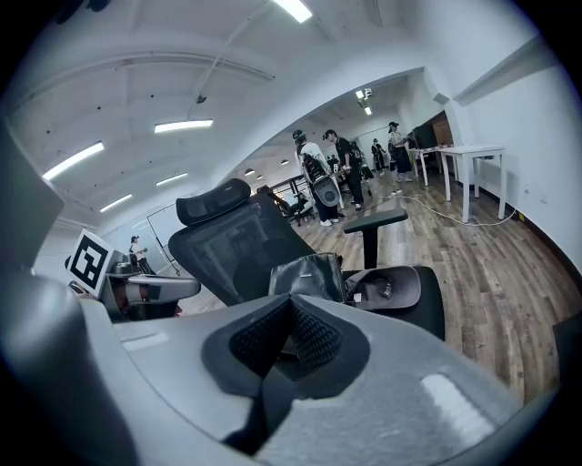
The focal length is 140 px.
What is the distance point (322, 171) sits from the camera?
1.877m

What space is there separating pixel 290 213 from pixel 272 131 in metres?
2.068

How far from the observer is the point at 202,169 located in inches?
187.54

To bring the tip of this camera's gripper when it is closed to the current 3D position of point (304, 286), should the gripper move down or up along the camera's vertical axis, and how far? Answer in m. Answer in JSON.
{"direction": "down", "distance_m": 0.114}

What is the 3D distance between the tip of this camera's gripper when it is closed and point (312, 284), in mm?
296

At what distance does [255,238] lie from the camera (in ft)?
1.839

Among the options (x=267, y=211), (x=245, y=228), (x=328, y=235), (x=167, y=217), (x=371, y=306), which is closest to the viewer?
(x=371, y=306)

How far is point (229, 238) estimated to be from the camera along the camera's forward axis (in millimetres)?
518

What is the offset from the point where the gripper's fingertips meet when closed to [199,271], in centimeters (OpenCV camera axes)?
(-31.0, 9.4, 30.0)

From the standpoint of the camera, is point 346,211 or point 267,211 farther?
point 346,211

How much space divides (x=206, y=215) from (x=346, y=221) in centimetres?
206.6

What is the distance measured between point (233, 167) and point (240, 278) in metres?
4.742

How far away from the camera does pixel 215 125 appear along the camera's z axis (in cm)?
315.7

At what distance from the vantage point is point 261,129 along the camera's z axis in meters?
3.017

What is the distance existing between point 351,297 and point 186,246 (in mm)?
628

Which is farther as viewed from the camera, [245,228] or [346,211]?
[346,211]

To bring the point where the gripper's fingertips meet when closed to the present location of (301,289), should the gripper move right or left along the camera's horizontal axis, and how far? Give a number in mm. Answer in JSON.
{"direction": "right", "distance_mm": 33}

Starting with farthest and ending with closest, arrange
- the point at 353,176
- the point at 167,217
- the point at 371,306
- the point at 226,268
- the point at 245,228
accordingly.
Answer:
the point at 167,217 > the point at 353,176 > the point at 245,228 > the point at 226,268 > the point at 371,306

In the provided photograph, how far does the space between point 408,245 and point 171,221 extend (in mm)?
4751

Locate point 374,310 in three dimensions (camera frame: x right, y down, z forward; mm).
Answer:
(260, 261, 360)

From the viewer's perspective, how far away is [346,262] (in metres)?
1.292

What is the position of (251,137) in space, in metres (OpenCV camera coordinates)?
(-1.127, -2.511, 3.293)

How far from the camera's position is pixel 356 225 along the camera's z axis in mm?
503

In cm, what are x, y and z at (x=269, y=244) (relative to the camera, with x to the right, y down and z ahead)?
(-9.6, 6.6, 57.4)

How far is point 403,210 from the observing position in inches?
15.57

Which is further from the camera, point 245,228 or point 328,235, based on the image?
point 328,235

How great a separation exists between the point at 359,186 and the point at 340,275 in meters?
2.482
